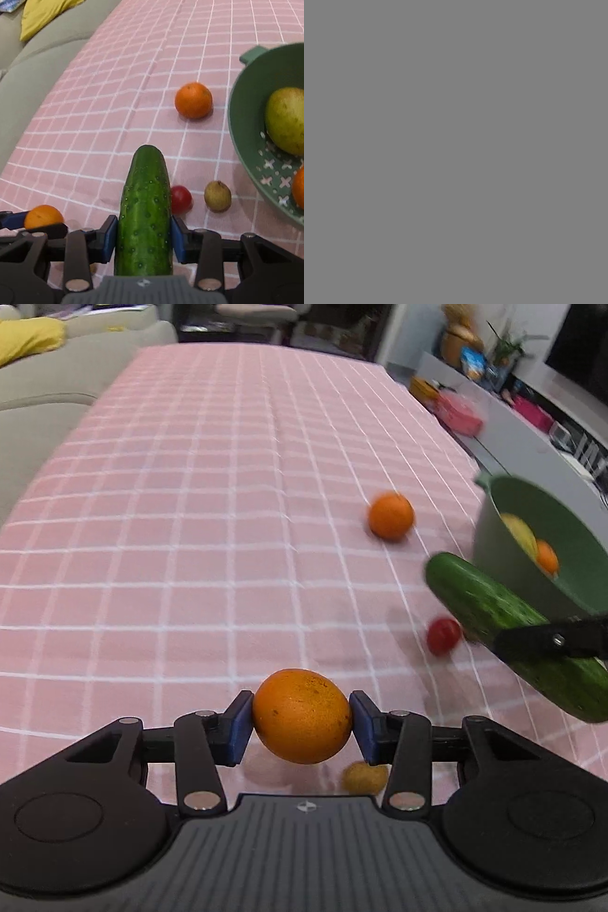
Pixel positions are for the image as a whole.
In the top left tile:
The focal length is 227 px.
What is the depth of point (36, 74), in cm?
63.1
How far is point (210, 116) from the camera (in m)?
0.271
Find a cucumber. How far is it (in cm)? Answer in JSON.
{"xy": [144, 208], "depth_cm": 12.9}
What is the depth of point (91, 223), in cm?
26.6
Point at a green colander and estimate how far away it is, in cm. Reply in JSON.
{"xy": [252, 145], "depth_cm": 20.2}
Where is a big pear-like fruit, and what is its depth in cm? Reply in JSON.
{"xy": [295, 121], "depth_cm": 16.1}
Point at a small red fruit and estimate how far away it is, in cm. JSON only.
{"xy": [180, 199], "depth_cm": 21.3}
